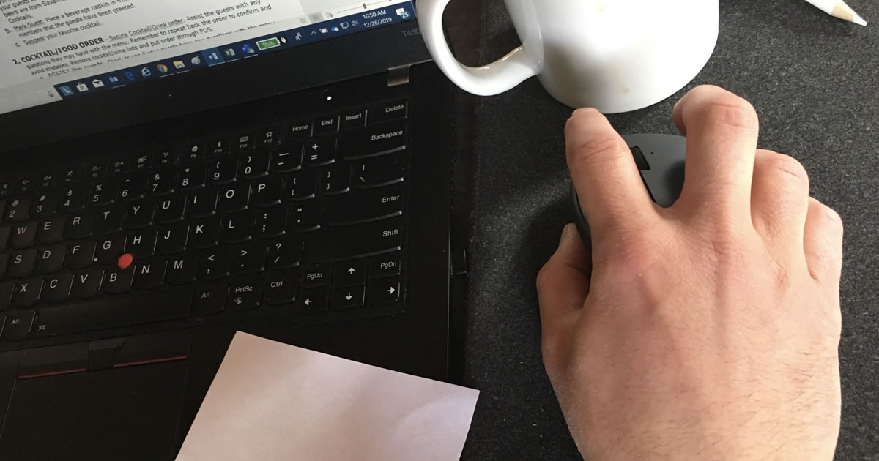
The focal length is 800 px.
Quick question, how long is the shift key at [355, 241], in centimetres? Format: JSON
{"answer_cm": 5}

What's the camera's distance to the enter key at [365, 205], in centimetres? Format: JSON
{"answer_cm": 41}

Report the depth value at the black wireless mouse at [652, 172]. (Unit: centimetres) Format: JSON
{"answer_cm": 35}

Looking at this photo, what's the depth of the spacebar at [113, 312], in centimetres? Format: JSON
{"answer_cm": 42}

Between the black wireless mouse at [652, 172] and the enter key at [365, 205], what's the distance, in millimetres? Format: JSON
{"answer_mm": 145}

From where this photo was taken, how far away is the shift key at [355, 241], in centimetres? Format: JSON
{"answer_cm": 40}

